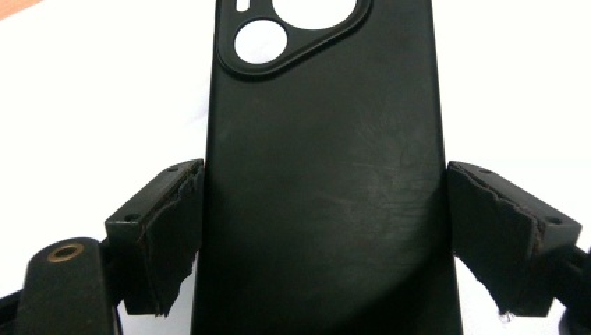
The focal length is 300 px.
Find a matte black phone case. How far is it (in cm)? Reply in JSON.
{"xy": [326, 258], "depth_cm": 8.0}
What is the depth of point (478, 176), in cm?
7.7
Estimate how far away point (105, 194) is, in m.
0.17
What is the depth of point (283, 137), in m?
0.09
